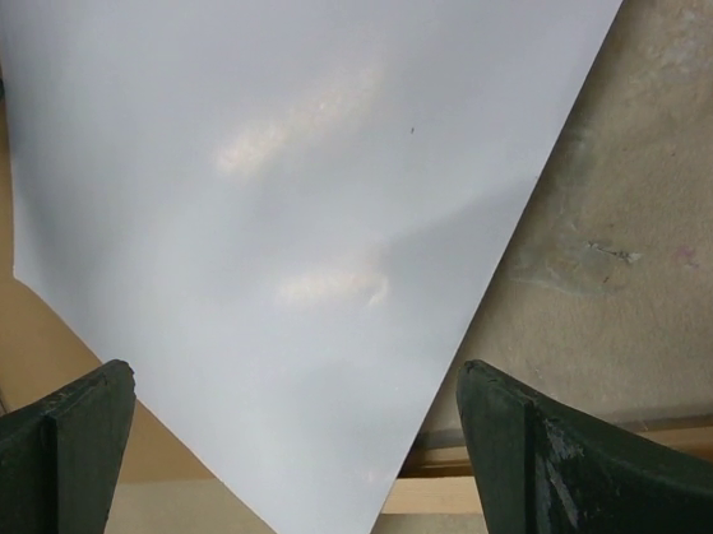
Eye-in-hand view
Moving straight along its axis, the tool tip reaches the level of the sheet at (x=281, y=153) after 101 millimeters.
Taken left-right from the claw, the sheet is located 6 millimeters left.
